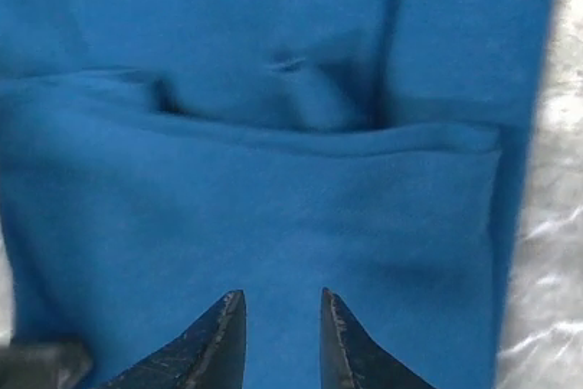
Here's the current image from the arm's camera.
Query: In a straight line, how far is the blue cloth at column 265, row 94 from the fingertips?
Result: 8.2 centimeters
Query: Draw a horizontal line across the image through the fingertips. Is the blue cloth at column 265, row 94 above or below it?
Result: above
